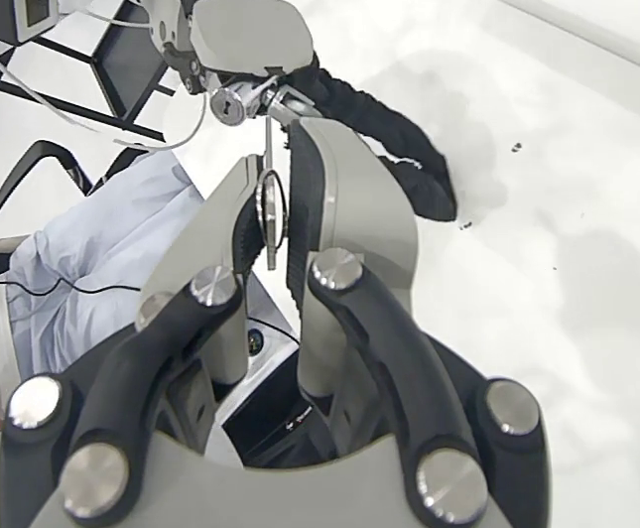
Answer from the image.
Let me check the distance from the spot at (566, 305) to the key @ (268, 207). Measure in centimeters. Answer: around 35 cm
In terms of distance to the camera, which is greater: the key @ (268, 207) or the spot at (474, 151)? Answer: the spot at (474, 151)
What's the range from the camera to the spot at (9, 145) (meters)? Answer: around 2.61 m
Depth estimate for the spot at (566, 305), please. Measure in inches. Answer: around 16 in
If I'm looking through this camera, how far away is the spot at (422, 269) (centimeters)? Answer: around 47 cm
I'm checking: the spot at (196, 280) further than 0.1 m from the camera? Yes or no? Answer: no
